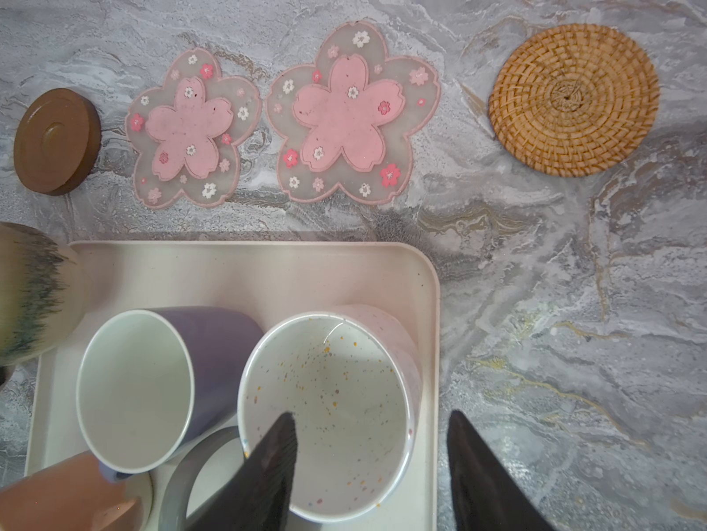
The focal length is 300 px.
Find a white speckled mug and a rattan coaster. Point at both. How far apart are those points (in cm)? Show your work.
White speckled mug: pixel (332, 366), depth ≈ 23.0 cm
Rattan coaster: pixel (574, 98), depth ≈ 21.6 cm
Offset in the image plane ≈ 25.7 cm
Depth offset = 23.0 − 21.6 = 1.4 cm
Straight-line distance = √(offset in the image plane² + depth offset²) = √(25.7² + 1.4²) = 25.7 cm
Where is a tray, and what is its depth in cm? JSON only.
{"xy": [265, 279], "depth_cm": 25.8}
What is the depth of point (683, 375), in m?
0.19
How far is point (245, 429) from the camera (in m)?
0.15
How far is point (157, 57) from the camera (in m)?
0.31
